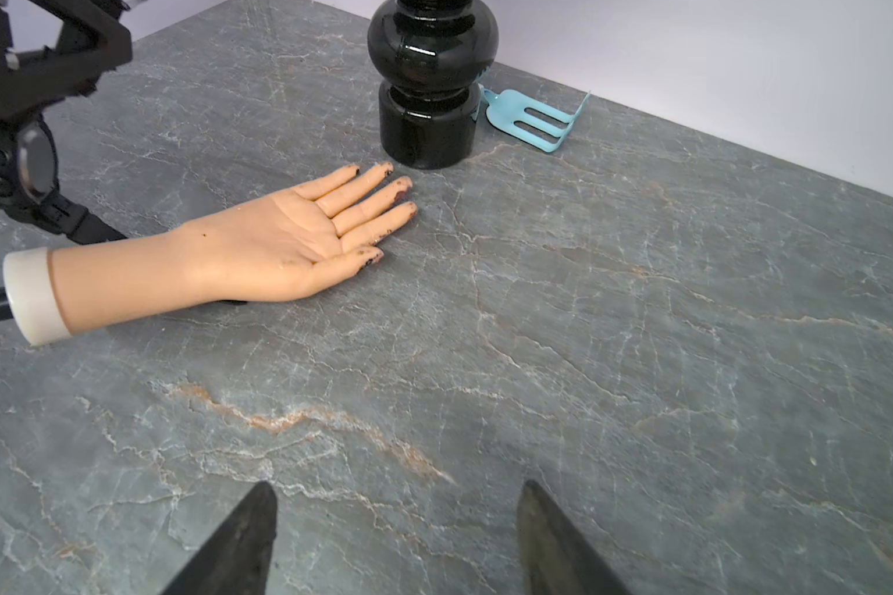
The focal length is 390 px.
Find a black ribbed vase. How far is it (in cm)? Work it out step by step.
Location: (434, 31)
Edges: (369, 50), (493, 59)
Apparent size = √((493 − 369)² + (59 − 50)²) = 124 px
Real size ≈ 9.6 cm
Depth = focal length × real size ÷ apparent size = 390 × 9.6 ÷ 124 = 30.2 cm
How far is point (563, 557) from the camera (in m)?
0.071
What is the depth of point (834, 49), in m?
0.309
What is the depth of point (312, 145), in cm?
37.8
